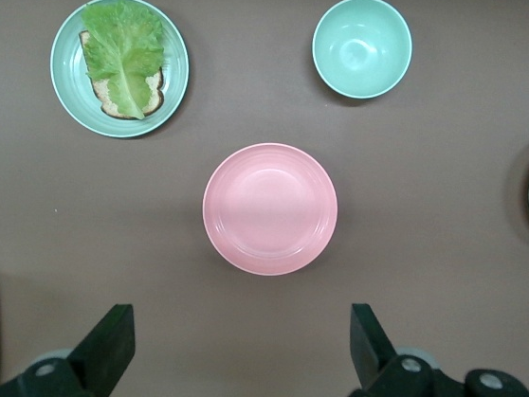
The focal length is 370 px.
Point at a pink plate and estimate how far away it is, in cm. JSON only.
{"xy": [270, 200], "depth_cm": 56.5}
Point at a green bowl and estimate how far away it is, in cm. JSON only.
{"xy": [361, 42], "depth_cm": 53.4}
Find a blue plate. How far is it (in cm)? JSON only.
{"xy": [79, 100], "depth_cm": 53.9}
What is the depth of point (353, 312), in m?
0.146
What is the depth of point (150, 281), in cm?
57.6
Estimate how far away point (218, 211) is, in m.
0.561
